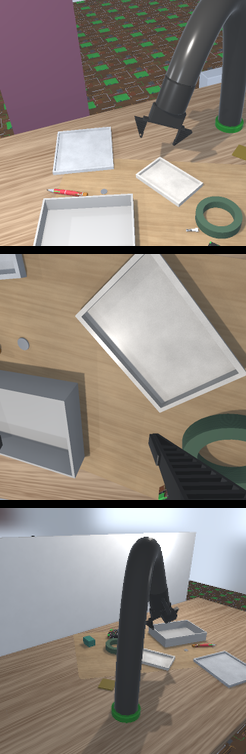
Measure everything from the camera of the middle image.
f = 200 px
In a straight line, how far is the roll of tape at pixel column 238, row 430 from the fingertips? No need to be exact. I estimate 20cm.
